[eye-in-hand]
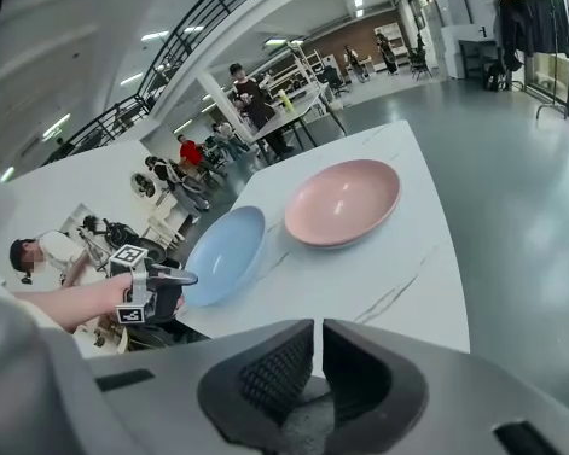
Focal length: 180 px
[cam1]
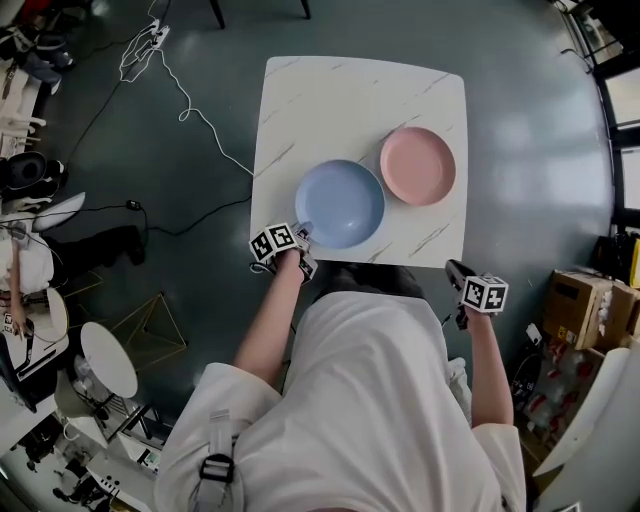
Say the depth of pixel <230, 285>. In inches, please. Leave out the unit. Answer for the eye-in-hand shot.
17.7
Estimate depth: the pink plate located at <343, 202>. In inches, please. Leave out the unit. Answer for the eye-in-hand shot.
15.6
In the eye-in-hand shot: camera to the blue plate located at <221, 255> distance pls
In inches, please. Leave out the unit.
21.4
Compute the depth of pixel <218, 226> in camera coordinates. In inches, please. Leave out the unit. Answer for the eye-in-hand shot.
22.4
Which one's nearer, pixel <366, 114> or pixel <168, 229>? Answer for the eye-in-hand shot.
pixel <366, 114>
